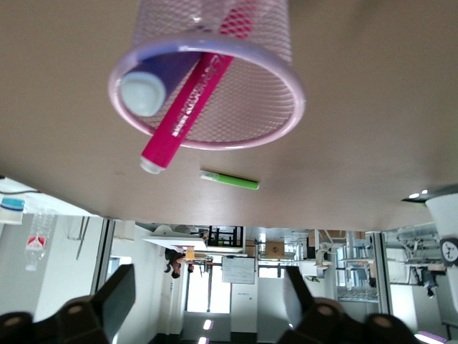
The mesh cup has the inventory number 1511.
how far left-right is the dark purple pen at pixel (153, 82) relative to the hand 2.1 cm to the left
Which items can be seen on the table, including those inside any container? A mesh cup holding a magenta pen and a blue-purple pen is visible, along with a green pen lying on the table.
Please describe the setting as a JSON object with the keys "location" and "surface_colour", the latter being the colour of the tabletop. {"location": "indoors", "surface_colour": "brown"}
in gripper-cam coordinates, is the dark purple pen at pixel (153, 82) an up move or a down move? up
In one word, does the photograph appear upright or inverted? Inverted
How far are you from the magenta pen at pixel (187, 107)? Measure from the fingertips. approximately 9.7 cm
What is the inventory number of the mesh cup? Inventory number 1511
